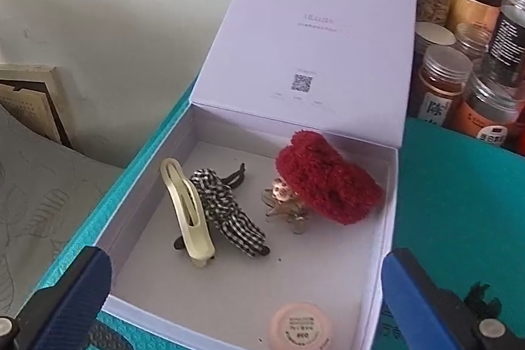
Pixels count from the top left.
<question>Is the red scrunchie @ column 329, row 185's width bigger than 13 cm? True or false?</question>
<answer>False.</answer>
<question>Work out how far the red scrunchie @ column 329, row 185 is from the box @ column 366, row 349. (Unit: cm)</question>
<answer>14.0 cm.</answer>
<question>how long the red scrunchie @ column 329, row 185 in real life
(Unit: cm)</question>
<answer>10.0 cm.</answer>
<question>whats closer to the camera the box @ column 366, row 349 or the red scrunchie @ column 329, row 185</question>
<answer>The box.</answer>
